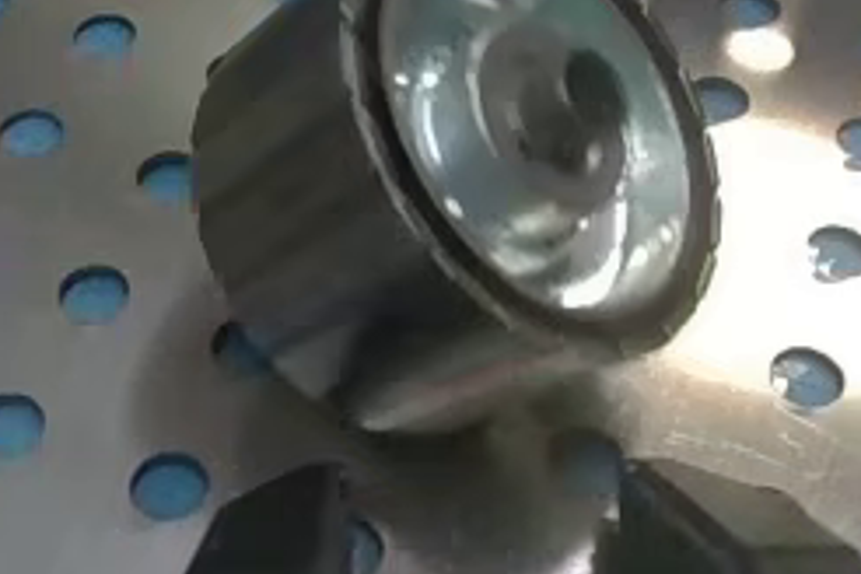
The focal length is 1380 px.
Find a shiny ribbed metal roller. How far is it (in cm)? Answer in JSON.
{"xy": [453, 162], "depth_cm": 9.7}
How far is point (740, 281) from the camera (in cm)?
12.9
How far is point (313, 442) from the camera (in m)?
0.12
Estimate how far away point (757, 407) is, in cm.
11.9
